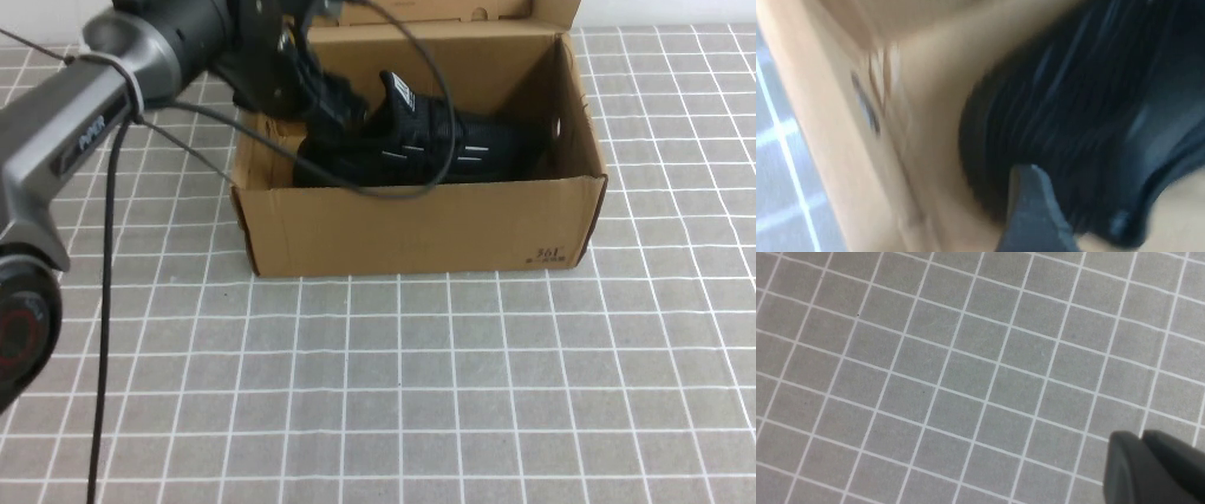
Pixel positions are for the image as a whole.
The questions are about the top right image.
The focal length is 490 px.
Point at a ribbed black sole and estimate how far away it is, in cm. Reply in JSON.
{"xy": [1057, 134], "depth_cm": 18.3}
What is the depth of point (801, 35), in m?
0.132
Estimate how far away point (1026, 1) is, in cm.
25.3
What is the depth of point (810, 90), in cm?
12.6
